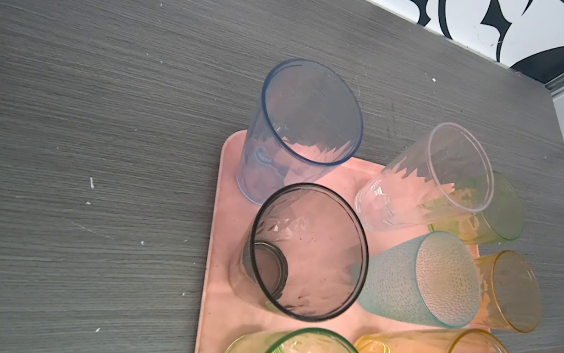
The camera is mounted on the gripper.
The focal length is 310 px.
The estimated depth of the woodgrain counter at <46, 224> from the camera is 0.27 metres.
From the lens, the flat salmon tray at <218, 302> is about 0.29 metres away.
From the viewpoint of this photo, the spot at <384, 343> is 0.28 metres away.
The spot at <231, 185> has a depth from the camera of 0.34 metres.
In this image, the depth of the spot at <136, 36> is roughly 0.36 metres.
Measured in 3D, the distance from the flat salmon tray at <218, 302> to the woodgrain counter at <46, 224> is 0.16 metres.
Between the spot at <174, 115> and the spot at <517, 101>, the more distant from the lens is the spot at <517, 101>.
